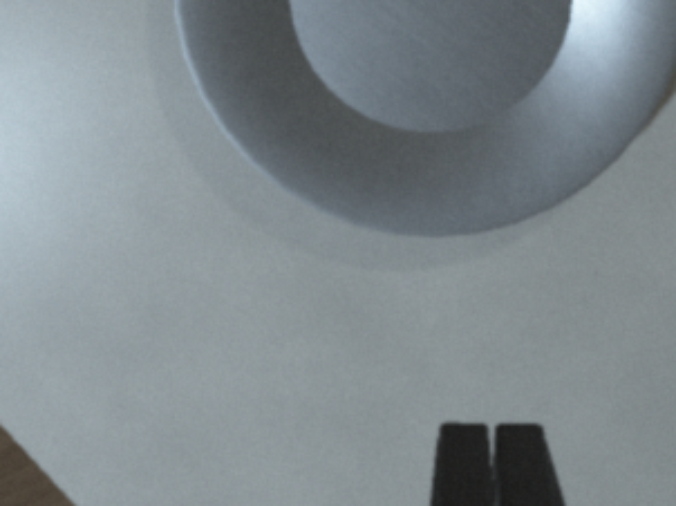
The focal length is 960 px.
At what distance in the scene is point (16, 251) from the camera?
17.05 inches

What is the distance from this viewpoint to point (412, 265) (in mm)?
417

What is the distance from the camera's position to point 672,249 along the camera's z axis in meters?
0.402

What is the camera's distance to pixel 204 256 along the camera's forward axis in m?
0.425

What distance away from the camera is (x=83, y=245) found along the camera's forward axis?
42.8cm

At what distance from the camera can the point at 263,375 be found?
45.2 centimetres

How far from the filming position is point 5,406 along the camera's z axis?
473mm

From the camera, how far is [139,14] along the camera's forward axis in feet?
1.239
